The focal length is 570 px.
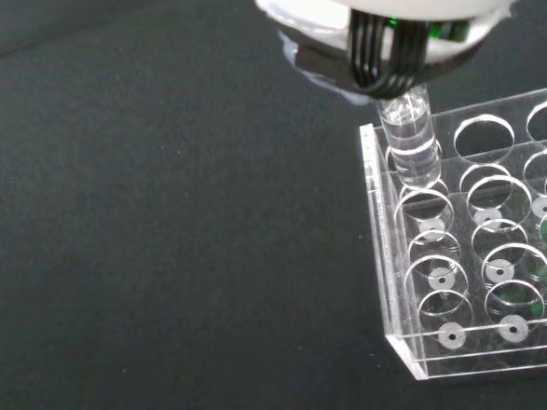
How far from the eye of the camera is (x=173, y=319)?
28.6 centimetres

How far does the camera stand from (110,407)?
276mm

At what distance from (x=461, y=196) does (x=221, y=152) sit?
13.3 centimetres

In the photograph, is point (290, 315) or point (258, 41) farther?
point (258, 41)

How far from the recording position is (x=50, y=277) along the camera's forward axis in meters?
0.324

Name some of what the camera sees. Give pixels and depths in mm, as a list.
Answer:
- rack [481, 258]: 247 mm

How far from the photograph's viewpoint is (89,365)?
29.0 cm

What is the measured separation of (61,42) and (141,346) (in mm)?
245

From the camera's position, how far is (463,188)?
26.3cm

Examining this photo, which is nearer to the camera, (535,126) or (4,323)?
(535,126)

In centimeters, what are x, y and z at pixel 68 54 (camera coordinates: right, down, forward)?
(-14.5, -10.7, 40.7)

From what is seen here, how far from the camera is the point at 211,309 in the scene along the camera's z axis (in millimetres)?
281

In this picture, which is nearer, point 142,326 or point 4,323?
point 142,326

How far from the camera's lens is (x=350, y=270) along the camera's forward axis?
10.46 inches

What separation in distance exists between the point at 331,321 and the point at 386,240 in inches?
3.03

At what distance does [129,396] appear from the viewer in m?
0.275

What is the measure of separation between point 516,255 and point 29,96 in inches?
12.98

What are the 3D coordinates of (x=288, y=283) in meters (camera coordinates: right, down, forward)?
(0.007, 0.038, 0.273)
